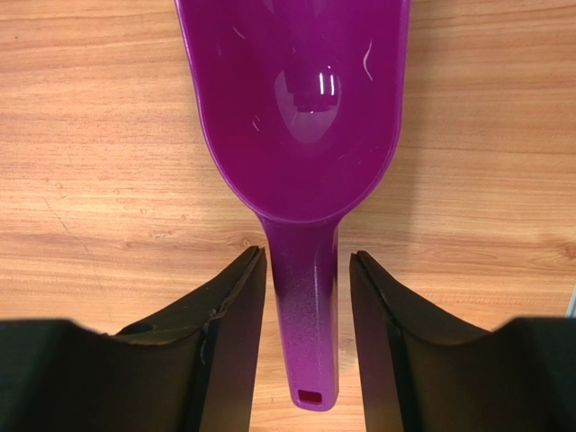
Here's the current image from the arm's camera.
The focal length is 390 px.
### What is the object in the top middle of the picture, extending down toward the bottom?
A purple scoop.

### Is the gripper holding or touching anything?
No, the gripper's fingers are open and not gripping anything.

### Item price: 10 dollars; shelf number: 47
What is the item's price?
10 dollars

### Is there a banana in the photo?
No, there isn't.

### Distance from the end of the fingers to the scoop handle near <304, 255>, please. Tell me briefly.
2.3 centimetres from the fingertips.

